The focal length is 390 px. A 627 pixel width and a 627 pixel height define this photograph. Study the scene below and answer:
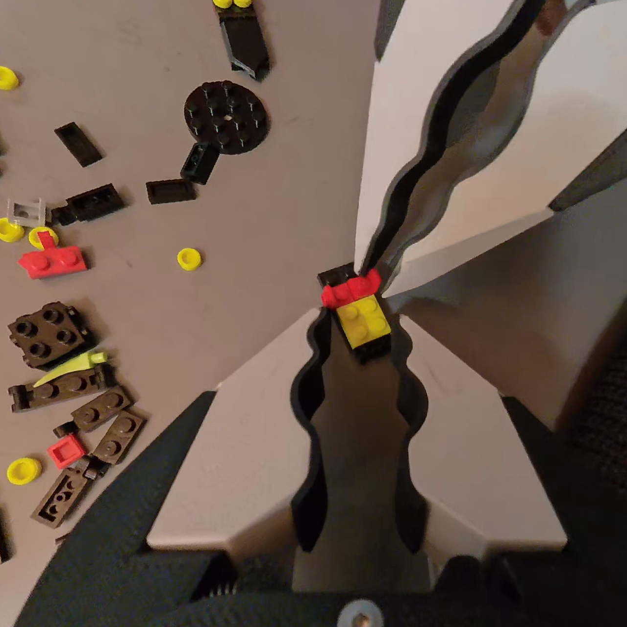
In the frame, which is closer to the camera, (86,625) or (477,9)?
(86,625)

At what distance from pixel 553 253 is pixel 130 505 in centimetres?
18.6

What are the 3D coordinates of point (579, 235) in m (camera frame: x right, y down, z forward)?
(0.128, -0.037, 0.177)

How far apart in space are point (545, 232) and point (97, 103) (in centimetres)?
19.4

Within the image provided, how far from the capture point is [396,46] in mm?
108

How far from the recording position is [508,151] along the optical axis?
0.322 ft

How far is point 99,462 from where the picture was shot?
0.131 m

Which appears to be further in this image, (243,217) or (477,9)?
(243,217)

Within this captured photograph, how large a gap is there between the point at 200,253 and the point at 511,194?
111mm

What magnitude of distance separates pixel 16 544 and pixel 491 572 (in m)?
0.139

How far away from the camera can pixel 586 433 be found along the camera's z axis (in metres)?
0.129

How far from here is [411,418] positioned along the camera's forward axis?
105mm

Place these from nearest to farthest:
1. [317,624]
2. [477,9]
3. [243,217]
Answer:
[317,624], [477,9], [243,217]

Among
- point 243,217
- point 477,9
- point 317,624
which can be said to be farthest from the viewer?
point 243,217

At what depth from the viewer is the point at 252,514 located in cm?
6.6

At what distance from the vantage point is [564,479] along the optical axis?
6.5 cm

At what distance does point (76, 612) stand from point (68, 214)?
13.5 centimetres

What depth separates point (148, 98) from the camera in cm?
18.0

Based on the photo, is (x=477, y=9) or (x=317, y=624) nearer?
(x=317, y=624)

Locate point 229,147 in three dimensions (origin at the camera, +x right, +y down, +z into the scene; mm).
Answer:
(-31, -65, 173)

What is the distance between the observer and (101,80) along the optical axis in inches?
7.10

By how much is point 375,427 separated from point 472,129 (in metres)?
0.148

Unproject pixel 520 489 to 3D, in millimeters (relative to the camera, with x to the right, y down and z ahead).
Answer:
(38, 32, 64)
